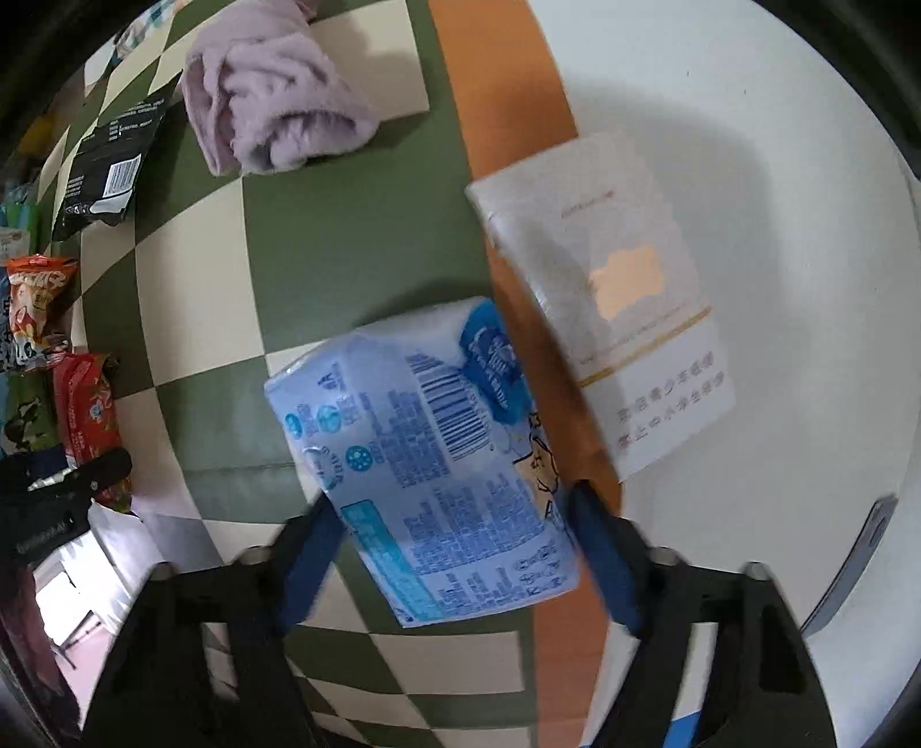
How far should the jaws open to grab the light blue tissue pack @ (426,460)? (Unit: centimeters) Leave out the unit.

5.9

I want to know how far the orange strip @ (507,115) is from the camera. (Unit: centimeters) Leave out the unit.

9.0

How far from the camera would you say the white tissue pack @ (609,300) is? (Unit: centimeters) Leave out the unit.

10.2

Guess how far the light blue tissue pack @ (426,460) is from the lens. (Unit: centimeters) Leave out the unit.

8.2

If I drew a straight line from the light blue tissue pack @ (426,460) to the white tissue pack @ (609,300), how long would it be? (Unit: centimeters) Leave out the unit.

7.4

